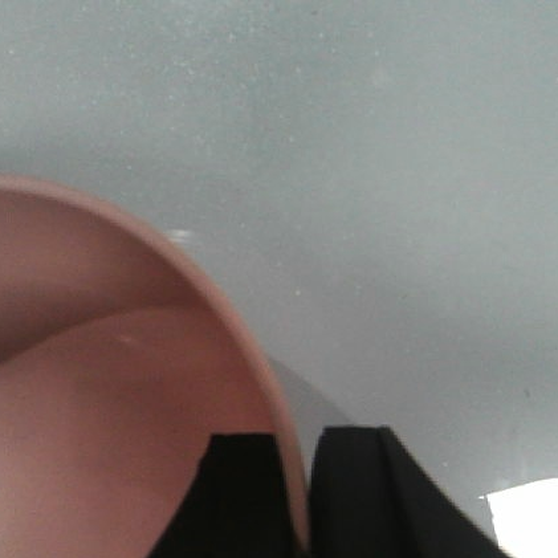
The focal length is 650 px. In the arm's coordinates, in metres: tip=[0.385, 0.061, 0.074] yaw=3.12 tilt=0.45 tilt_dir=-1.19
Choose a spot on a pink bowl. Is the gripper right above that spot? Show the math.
Pink bowl: pixel (58, 363)
Going straight down, the gripper lands at: (303, 481)
Offset right in the picture ≈ -0.066 m
Offset up in the picture ≈ 0.021 m
Picture right, in the arm's axes = (cos(yaw), sin(yaw)) = (cos(3.12), sin(3.12)) = (-1.000, 0.022)
Picture up, in the arm's axes = (-sin(yaw), cos(yaw)) = (-0.022, -1.000)
Move = offset right * picture right + offset up * picture up = -0.066 * (-1.000, 0.022) + 0.021 * (-0.022, -1.000) = (0.066, -0.022) m
Target = tip + move = (0.385, 0.061) + (0.066, -0.022) = (0.451, 0.039) m
Length of the move = sqrt(0.066^2 + (-0.022)^2) = 0.070 m
Lined up (within 0.02 m)? 0.070 >= 0.02, so no
